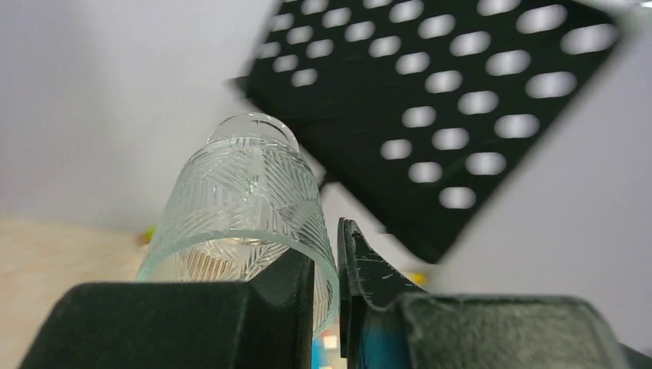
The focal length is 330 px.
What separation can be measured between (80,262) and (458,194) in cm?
69.4

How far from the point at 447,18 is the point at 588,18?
125 mm

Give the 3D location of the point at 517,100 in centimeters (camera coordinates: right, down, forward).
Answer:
(17.3, -7.8, 30.6)

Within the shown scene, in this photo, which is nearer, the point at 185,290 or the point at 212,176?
the point at 185,290

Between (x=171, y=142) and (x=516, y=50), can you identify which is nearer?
(x=516, y=50)

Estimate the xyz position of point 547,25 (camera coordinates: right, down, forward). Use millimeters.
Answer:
(197, -145, 300)

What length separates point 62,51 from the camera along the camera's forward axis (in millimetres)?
524

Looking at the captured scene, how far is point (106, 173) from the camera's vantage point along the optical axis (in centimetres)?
65.3

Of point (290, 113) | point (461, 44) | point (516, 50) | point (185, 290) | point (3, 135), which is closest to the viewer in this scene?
point (185, 290)

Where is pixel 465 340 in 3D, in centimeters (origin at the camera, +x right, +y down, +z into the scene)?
(1.4, 1.7, 3.5)

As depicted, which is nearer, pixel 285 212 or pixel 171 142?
pixel 285 212

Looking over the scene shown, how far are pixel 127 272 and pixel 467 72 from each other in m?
0.698

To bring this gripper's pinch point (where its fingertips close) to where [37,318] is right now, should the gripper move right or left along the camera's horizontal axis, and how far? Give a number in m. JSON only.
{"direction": "left", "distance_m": 0.028}

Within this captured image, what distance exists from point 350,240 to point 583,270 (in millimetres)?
710

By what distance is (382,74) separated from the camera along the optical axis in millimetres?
391

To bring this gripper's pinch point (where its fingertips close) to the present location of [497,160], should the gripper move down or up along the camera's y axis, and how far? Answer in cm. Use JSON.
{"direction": "up", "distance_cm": 4.2}

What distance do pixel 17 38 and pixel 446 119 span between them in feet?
2.087

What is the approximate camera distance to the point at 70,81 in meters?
0.550

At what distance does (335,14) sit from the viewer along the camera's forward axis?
17.35 inches

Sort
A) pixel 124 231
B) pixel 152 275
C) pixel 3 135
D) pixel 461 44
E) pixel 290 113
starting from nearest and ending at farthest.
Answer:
pixel 152 275 < pixel 461 44 < pixel 290 113 < pixel 3 135 < pixel 124 231

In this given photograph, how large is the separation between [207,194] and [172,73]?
569mm

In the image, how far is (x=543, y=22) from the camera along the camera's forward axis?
0.301m

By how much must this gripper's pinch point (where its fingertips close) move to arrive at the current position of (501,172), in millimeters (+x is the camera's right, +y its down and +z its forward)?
(160, -31, 162)

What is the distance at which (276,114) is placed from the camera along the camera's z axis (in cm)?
47.5

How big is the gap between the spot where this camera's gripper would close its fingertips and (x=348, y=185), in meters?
0.237

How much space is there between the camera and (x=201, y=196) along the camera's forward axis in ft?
0.388

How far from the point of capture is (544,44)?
0.981 ft
